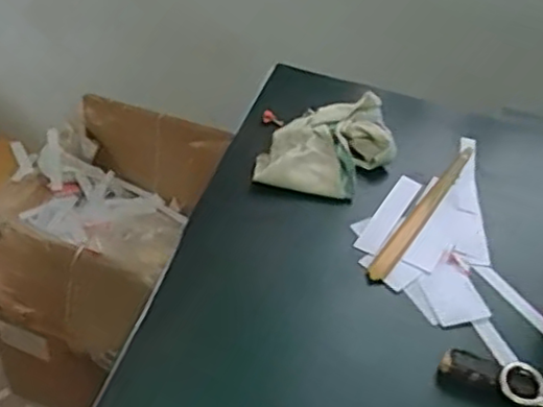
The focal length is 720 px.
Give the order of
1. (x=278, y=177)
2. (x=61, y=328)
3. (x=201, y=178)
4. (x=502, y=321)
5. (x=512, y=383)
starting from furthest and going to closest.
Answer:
(x=201, y=178)
(x=61, y=328)
(x=278, y=177)
(x=502, y=321)
(x=512, y=383)

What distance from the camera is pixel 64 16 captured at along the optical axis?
1.467m

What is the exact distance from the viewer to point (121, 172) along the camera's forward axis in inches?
49.58

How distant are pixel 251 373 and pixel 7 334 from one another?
71.9 centimetres

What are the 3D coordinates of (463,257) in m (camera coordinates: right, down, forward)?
(0.168, 0.047, 0.632)

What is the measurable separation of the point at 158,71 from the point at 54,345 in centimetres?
60.6

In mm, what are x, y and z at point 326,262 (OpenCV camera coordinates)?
(47, 50, 612)

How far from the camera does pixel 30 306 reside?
1.045 meters

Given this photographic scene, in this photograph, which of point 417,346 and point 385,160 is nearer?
point 417,346

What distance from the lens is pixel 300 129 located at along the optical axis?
0.690m

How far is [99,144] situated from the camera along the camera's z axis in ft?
4.082

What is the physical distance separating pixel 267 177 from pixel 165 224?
0.581m

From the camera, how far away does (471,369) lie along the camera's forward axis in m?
0.539

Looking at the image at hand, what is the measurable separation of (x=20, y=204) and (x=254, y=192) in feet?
2.248

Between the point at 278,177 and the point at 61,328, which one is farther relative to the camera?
the point at 61,328

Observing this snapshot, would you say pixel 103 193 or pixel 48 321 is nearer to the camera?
pixel 48 321

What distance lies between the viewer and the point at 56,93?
154.0 centimetres

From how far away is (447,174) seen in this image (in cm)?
70.8

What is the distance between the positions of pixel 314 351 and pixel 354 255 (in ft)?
0.348

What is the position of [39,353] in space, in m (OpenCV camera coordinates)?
(-0.367, 0.237, 1.121)

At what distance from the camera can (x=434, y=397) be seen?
0.537 m

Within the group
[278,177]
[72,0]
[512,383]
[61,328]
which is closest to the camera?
[512,383]

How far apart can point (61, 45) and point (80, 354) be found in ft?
2.337
